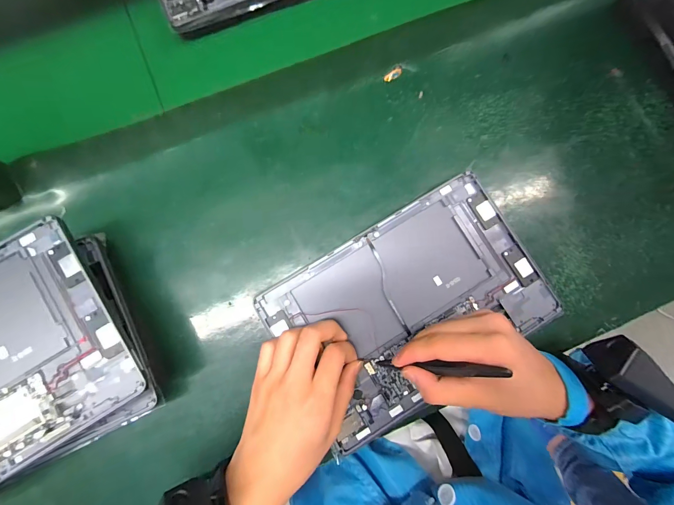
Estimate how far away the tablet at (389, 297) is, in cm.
29.7
